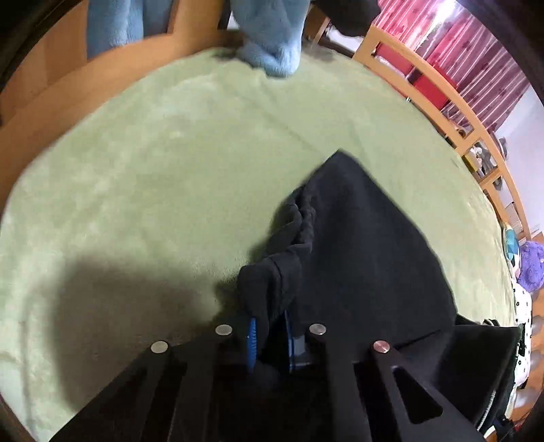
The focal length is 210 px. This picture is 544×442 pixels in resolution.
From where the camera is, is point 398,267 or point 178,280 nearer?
point 178,280

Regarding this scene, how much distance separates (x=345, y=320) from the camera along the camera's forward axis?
0.134 meters

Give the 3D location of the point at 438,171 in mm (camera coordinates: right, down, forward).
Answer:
(435, -167, 386)

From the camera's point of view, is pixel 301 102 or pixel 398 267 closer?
pixel 398 267

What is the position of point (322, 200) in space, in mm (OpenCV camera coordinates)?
(46, -31, 173)

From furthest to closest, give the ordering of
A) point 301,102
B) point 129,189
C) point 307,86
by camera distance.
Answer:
1. point 307,86
2. point 301,102
3. point 129,189

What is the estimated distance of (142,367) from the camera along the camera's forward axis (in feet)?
0.181

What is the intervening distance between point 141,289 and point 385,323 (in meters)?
0.176

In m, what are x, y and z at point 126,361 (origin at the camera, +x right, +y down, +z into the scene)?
(-0.072, 0.064, 0.074)

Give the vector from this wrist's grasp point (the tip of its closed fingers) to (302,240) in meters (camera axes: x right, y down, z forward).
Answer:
(0.023, -0.033, 0.005)

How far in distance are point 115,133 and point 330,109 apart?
303 millimetres

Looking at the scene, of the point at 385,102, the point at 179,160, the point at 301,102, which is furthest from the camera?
the point at 385,102

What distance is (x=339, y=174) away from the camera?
193mm

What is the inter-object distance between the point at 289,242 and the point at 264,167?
74mm

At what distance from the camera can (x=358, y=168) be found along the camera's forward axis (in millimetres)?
215

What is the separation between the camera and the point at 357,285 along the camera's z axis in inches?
5.86

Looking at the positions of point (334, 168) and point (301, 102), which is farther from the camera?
point (301, 102)

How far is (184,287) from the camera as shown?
0.105m

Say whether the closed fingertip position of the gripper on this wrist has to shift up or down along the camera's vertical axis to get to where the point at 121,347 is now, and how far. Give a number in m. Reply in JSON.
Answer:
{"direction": "down", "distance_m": 0.022}

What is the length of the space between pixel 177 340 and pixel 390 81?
3.514ft

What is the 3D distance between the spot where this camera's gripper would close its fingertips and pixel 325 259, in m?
0.050

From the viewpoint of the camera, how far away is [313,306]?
0.429 ft

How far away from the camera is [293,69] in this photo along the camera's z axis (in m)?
0.287

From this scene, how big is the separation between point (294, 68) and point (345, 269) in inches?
14.19

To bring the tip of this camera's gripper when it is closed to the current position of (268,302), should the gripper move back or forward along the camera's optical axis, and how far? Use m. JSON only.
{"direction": "back", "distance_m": 0.023}

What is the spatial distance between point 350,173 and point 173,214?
174 millimetres

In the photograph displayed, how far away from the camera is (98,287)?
0.084 meters
